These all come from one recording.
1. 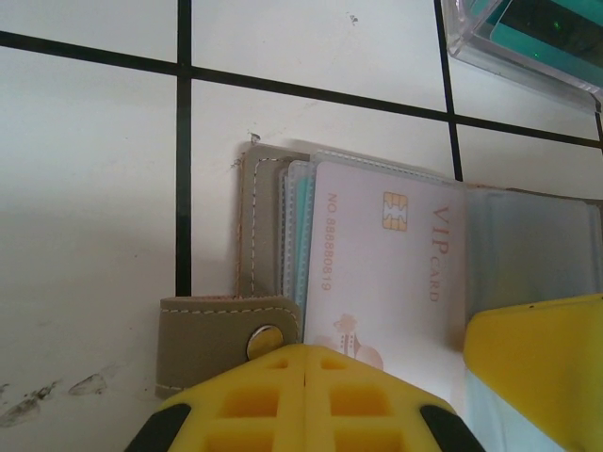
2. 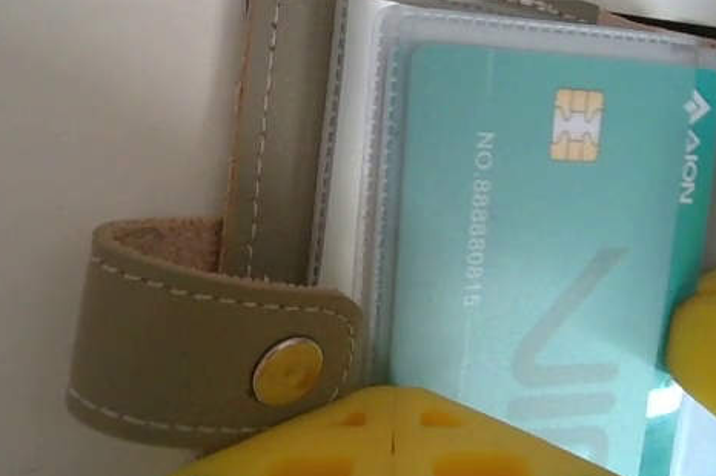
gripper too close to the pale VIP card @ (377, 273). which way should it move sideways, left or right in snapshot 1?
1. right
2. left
2.
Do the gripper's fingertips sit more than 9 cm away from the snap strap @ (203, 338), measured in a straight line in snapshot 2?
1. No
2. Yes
1.
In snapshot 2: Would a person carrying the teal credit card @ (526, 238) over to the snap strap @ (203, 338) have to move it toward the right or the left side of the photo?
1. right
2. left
2.
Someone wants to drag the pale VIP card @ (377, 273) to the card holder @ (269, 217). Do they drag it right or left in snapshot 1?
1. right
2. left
2.
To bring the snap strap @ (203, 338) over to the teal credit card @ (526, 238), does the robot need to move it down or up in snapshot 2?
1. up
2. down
1.
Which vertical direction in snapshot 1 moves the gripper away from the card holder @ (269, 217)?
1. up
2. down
2.
